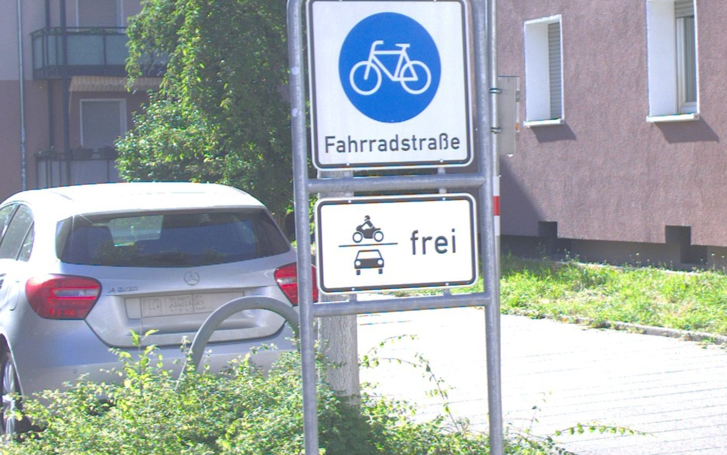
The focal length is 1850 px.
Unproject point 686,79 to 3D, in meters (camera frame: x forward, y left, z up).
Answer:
(21.14, -3.70, 1.68)

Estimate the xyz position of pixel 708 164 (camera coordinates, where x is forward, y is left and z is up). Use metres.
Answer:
(20.37, -3.81, 0.69)

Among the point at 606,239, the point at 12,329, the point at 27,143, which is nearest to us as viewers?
the point at 12,329

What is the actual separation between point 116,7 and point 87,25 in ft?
3.21

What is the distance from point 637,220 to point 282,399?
1432 cm

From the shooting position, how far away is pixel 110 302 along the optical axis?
31.3 ft

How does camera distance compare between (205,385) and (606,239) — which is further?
(606,239)

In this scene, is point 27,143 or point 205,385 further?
point 27,143

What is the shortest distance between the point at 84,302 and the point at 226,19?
645 inches

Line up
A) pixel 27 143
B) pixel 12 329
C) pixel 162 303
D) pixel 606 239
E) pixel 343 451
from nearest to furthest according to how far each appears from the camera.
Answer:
pixel 343 451 → pixel 162 303 → pixel 12 329 → pixel 606 239 → pixel 27 143

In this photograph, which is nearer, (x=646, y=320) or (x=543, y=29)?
(x=646, y=320)

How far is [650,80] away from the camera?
848 inches

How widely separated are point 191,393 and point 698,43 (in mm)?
14219

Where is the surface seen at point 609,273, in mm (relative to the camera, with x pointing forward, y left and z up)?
(19744, -2626, -489)

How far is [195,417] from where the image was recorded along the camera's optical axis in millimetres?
7607

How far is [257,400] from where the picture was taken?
806cm

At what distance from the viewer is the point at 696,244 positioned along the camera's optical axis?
2102cm

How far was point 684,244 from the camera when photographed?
21031mm

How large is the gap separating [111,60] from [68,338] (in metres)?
33.6

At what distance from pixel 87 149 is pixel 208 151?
15.0 meters

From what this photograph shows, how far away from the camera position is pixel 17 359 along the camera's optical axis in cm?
1014

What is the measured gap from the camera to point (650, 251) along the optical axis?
22101 millimetres

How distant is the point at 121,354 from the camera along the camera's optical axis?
9.42 m
